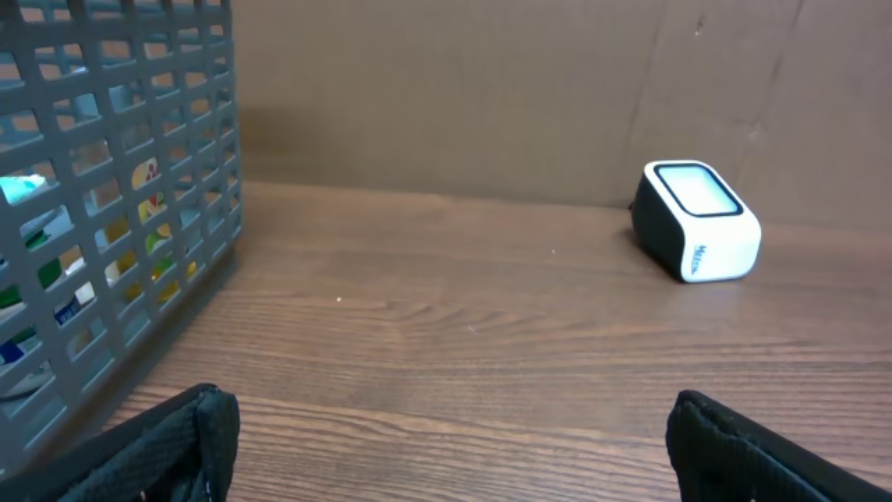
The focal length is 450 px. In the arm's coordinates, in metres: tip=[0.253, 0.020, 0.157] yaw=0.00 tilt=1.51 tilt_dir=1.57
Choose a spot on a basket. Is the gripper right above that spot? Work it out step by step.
Basket: pixel (121, 172)
Where the gripper would land: below the picture
Error right in the picture ≈ -0.179 m
Error up in the picture ≈ 0.171 m
Picture right, in the arm's axes = (cos(yaw), sin(yaw)) = (cos(0.00), sin(0.00)) = (1.000, 0.000)
Picture up, in the arm's axes = (-sin(yaw), cos(yaw)) = (0.000, 1.000)
Move = error right × picture right + error up × picture up = -0.179 × (1.000, 0.000) + 0.171 × (0.000, 1.000) = (-0.179, 0.171) m
New position = tip + move = (0.253, 0.020) + (-0.179, 0.171) = (0.074, 0.191) m
Length of the move = √((-0.179)² + 0.171²) = 0.248 m
Lined up (within 0.02 m)? 0.248 ≥ 0.02, so no
